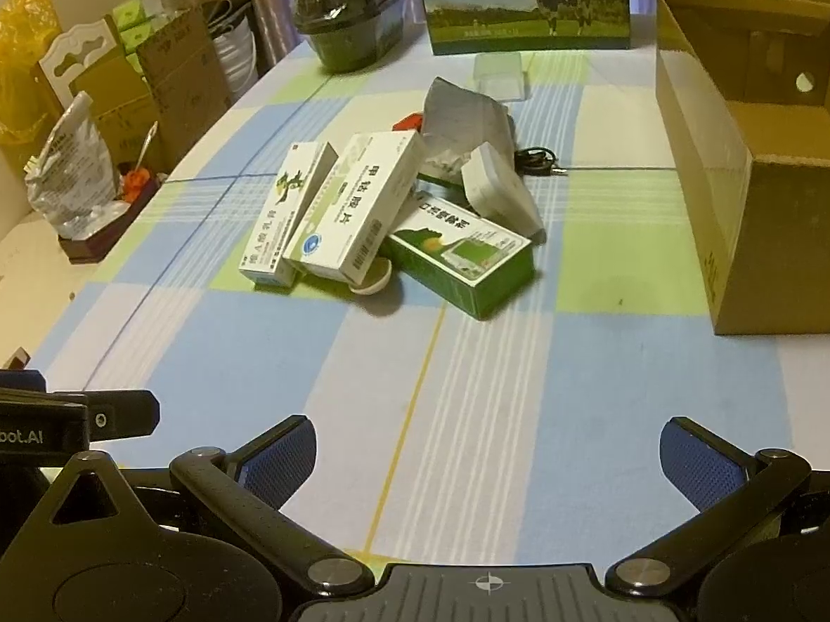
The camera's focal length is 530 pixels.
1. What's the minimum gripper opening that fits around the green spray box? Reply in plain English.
62 millimetres or so.
